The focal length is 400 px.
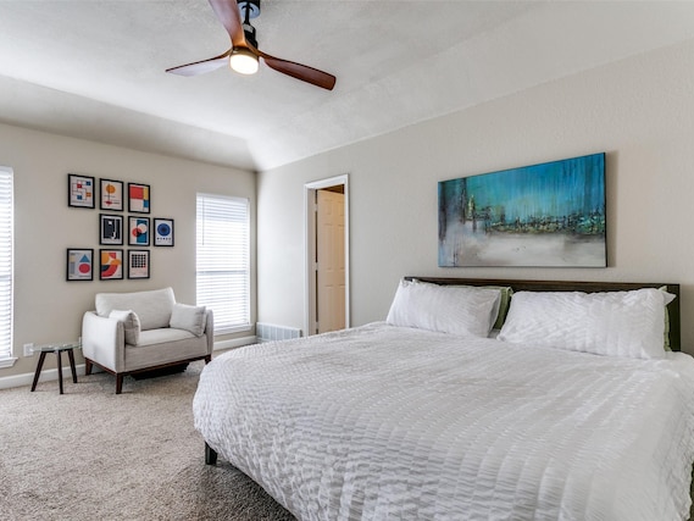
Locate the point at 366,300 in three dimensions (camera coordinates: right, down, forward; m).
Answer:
(0.21, 0.43, 4.35)

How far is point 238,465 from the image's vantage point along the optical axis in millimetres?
1955

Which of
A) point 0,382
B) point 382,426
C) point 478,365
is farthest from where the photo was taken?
point 0,382

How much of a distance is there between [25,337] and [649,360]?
502 cm

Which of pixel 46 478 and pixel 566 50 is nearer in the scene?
pixel 46 478

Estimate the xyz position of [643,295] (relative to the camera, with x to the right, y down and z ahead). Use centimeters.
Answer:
(174, 21, 244)

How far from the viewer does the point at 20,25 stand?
2.61 m

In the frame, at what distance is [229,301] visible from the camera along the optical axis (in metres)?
5.46

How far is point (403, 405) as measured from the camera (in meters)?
1.48

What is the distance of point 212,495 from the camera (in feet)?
6.59

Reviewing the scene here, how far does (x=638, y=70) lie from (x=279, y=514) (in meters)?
3.42

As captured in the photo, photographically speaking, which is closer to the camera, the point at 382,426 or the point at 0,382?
the point at 382,426

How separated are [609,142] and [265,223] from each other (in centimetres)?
405

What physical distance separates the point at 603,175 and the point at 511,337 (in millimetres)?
1291

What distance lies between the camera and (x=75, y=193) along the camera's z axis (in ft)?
13.4

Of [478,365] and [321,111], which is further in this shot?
[321,111]

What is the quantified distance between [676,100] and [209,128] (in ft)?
14.3

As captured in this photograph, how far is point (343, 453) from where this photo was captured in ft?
4.66

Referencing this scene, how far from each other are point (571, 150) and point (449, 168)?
989 mm

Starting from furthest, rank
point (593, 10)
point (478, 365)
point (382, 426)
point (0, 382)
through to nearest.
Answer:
point (0, 382)
point (593, 10)
point (478, 365)
point (382, 426)

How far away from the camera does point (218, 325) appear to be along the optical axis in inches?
210

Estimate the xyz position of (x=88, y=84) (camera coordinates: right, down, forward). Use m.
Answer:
(-2.34, -1.59, 3.53)

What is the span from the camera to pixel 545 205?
3095 millimetres
